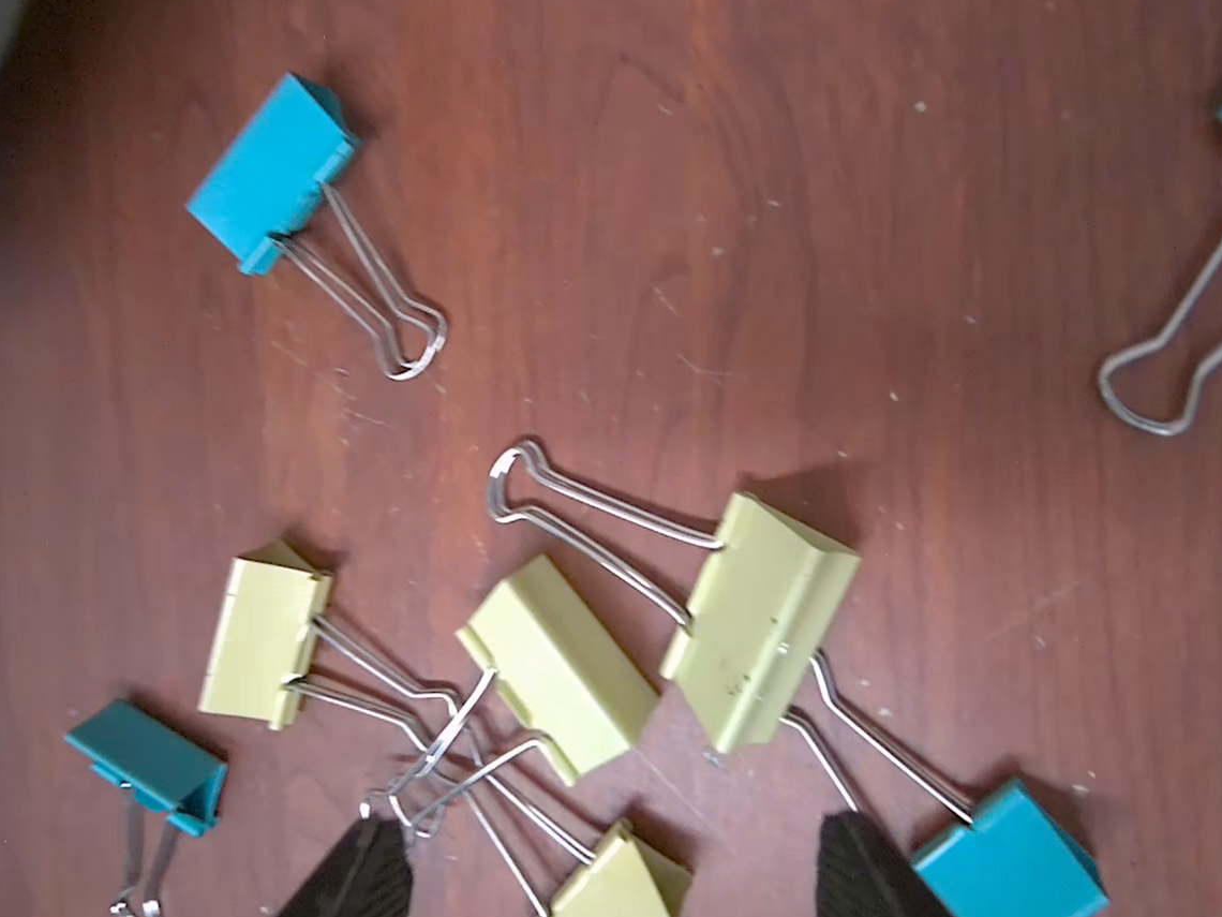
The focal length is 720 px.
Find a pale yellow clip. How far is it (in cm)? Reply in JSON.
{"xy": [274, 602], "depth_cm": 22.2}
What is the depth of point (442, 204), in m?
0.21
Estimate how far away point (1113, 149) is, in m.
0.16
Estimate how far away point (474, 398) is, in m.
0.21
